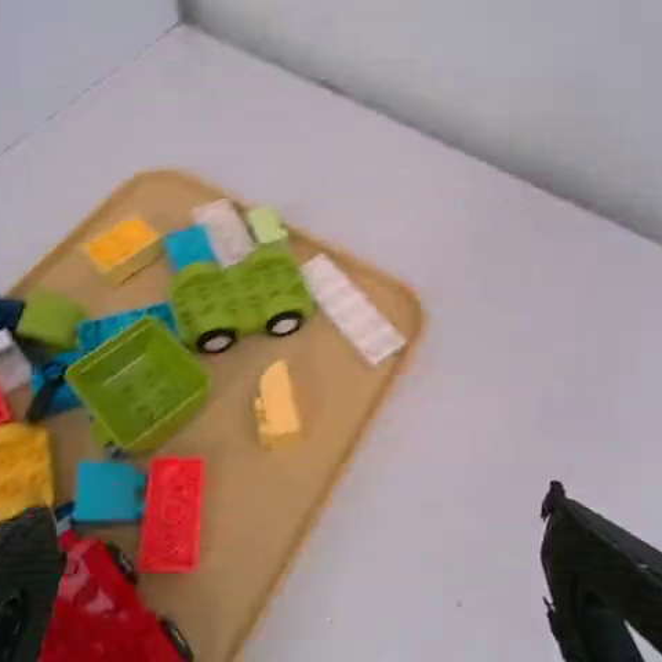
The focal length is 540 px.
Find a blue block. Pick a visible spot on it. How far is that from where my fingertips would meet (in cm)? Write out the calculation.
Where the fingertips would meet: at (302, 531), depth ≈ 9.5 cm
Blue block: at (111, 490), depth ≈ 30.2 cm
Ahead = object depth - fingertip depth = 30.2 - 9.5 = 20.7 cm
Right of the fingertips ≈ -10.7 cm
Down from the fingertips ≈ 5.2 cm
Total distance = √(ahead² + right² + down²) = √(20.7² + (-10.7)² + 5.2²) = 23.9 cm
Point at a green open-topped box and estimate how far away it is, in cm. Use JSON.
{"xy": [139, 385], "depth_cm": 33.7}
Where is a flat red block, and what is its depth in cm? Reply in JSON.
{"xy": [174, 515], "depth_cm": 31.3}
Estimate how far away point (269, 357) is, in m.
0.379
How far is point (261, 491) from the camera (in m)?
0.333
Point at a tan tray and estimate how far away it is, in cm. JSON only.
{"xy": [240, 512], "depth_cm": 32.7}
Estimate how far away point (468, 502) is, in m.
0.339
